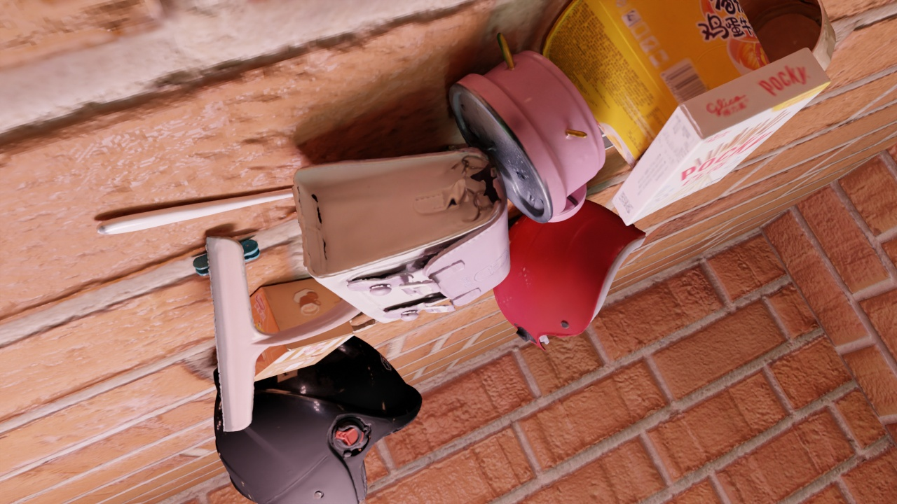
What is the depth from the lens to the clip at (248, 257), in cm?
54.6
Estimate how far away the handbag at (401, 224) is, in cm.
51.2
